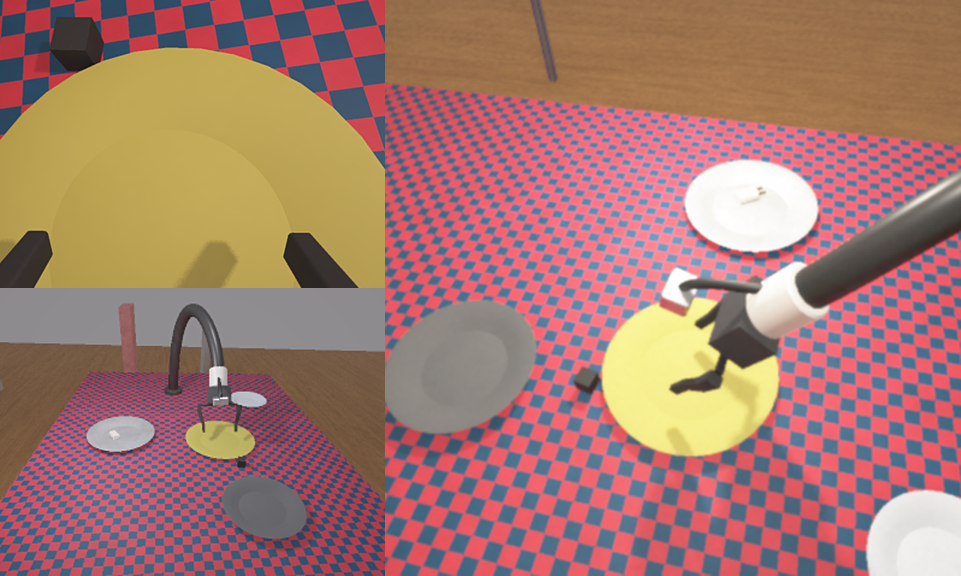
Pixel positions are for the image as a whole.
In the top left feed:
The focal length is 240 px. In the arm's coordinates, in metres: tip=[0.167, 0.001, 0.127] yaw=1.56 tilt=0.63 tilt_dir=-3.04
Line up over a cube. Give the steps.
Cube: at (76, 43)
Spot straight below the gripper: (171, 235)
Error right in the image ≈ -0.060 m
Error up in the image ≈ 0.123 m
Image right, in the arm's axes = (cos(yaw), sin(yaw)) = (cos(1.56), sin(1.56)) = (0.011, 1.000)
Image up, in the arm's axes = (-sin(yaw), cos(yaw)) = (-1.000, 0.011)
Move = error right · image right + error up · image up = -0.060 · (0.011, 1.000) + 0.123 · (-1.000, 0.011) = (-0.124, -0.059) m
Goal = tip + move = (0.167, 0.001) + (-0.124, -0.059) = (0.043, -0.058) m
Distance to move = √((-0.124)² + (-0.059)²) = 0.137 m
Lined up to begin with (within 0.02 m)? 0.137 ≥ 0.02, so no
